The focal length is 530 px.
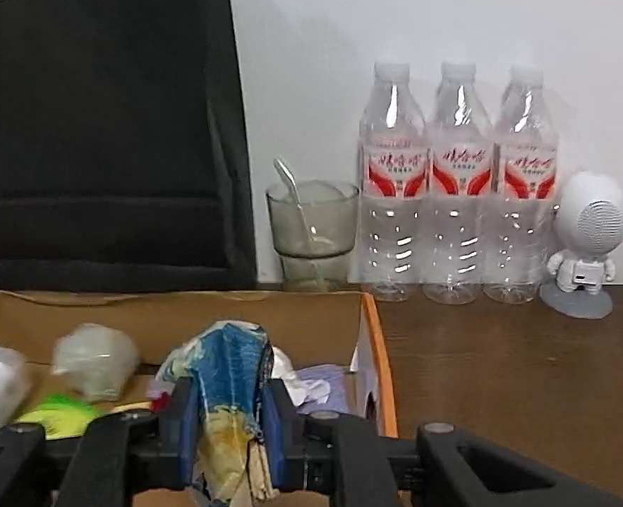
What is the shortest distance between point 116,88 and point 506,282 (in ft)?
1.331

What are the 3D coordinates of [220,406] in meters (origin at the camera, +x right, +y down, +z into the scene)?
(-0.022, 0.037, 0.123)

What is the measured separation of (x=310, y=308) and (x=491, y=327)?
185 mm

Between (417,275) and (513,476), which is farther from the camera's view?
(417,275)

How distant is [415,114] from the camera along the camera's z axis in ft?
1.482

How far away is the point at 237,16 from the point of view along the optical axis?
45.6 cm

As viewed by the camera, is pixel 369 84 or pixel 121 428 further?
pixel 369 84

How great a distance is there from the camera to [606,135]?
46.9 centimetres

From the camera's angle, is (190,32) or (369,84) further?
(369,84)

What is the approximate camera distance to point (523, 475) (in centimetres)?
7.6

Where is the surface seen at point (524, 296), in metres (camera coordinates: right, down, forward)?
(0.216, 0.041, 0.497)

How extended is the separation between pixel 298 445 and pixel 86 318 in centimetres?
32.7

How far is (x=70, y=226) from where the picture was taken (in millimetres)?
436

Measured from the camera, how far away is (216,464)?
0.116m

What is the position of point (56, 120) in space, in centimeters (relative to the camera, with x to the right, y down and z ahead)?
(-21.6, -11.7, 40.4)

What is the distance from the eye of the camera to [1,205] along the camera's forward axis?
43.2cm

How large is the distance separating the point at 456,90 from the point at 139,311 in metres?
0.328

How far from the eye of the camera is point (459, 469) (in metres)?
0.076

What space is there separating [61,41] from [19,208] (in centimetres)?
16.1

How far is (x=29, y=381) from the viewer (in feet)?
1.128

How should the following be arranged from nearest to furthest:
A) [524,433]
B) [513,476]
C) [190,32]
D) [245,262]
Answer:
[513,476], [524,433], [190,32], [245,262]

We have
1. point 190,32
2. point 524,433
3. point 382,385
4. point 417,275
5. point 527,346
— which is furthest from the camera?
point 417,275

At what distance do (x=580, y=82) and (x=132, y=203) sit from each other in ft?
1.440
